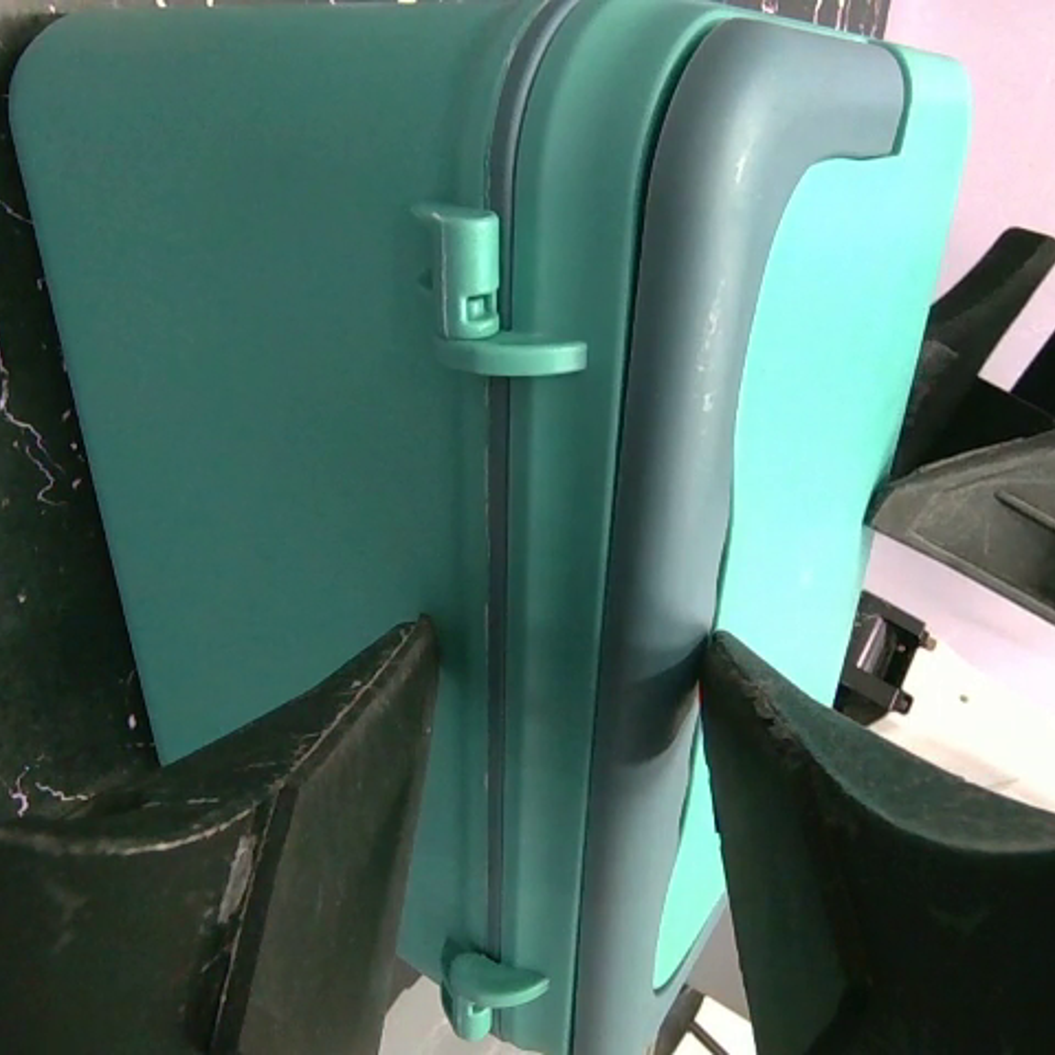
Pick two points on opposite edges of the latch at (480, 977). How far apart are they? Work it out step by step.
Actual size ≈ 1.2 cm
Edge pixels: (463, 954), (502, 1007)
Size in the image = √((502 - 463)² + (1007 - 954)²) = 66 px
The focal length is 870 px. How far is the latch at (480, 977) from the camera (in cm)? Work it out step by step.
Distance from the camera = focal length · actual size / size in the image = 870 · 1.2 / 66 = 15.8 cm
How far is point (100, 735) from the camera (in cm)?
22.8
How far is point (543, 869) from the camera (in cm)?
14.8
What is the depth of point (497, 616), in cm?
12.9
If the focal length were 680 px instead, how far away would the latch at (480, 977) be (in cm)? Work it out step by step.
Distance from the camera = focal length · actual size / size in the image = 680 · 1.2 / 66 = 12.4 cm
